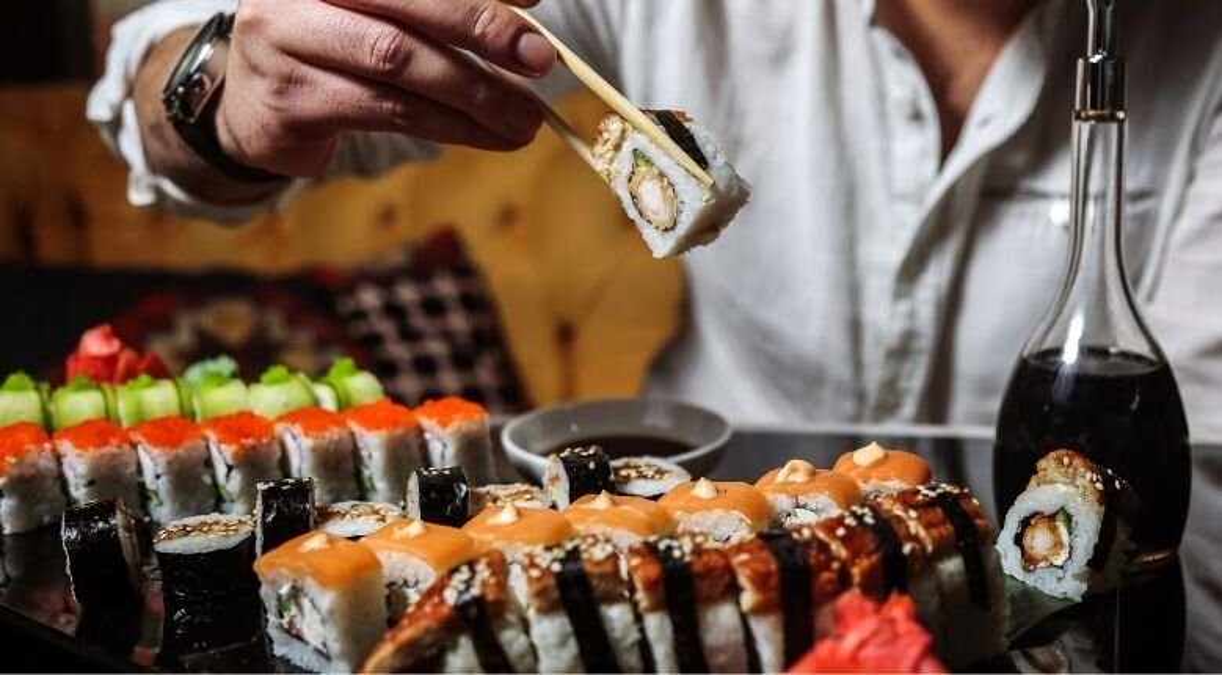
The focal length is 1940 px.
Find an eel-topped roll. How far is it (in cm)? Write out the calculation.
Position in the image: (670, 182)
Edge pixels: (601, 123), (723, 228)
Size in pixels = √((723 - 601)² + (228 - 123)²) = 161 px
Real size ≈ 6.3 cm
Depth = focal length × real size / size in pixels = 1940 × 6.3 / 161 = 75.9 cm
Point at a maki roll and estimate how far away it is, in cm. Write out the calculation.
Position in the image: (957, 569)
Edge pixels: (931, 485), (985, 656)
Size in pixels = √((985 - 931)² + (656 - 485)²) = 179 px
Real size ≈ 6.4 cm
Depth = focal length × real size / size in pixels = 1940 × 6.4 / 179 = 69.4 cm
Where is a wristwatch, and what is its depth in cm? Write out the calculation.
Position in the image: (204, 99)
Edge pixels: (200, 29), (218, 170)
Size in pixels = √((218 - 200)² + (170 - 29)²) = 142 px
Real size ≈ 6.9 cm
Depth = focal length × real size / size in pixels = 1940 × 6.9 / 142 = 94.3 cm
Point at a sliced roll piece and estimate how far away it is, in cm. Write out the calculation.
Position in the image: (416, 559)
Edge pixels: (385, 581), (458, 529)
Size in pixels = √((458 - 385)² + (581 - 529)²) = 90 px
Real size ≈ 3.2 cm
Depth = focal length × real size / size in pixels = 1940 × 3.2 / 90 = 69.0 cm
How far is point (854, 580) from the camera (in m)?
0.666
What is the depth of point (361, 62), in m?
0.816
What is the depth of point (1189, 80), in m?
1.042
